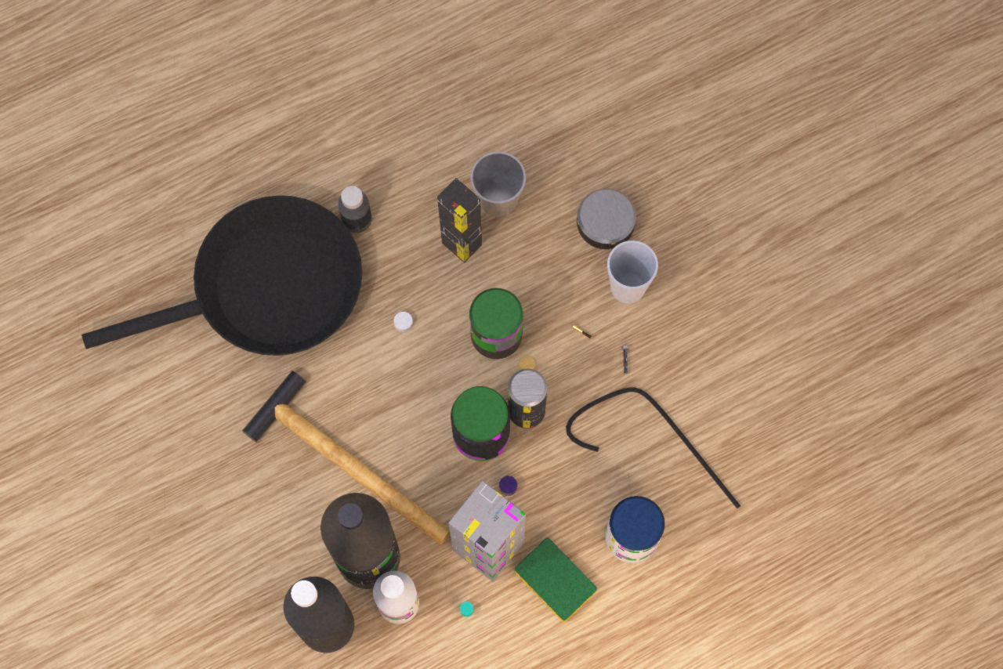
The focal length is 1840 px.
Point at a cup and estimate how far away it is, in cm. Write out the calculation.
Pixel: (631, 270)
Opposite edges: (632, 240), (632, 302)
Span in the image = 302 - 240 = 62 px
Real span: about 8.9 cm
Distance from the camera = focal length * real span / span in the image = 1840 * 8.9 / 62 = 264.1 cm
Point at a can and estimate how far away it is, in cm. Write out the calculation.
Pixel: (496, 323)
Opposite edges: (470, 323), (522, 323)
Span in the image = 522 - 470 = 52 px
Real span: about 7.1 cm
Distance from the camera = focal length * real span / span in the image = 1840 * 7.1 / 52 = 251.2 cm
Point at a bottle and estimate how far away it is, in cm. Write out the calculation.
Pixel: (319, 614)
Opposite edges: (294, 630), (344, 599)
Span in the image = sqrt((344 - 294)^2 + (630 - 599)^2) = 59 px
Real span: about 7.3 cm
Distance from the camera = focal length * real span / span in the image = 1840 * 7.3 / 59 = 227.7 cm
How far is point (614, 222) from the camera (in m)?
2.649
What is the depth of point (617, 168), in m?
2.710
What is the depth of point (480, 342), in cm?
256.7
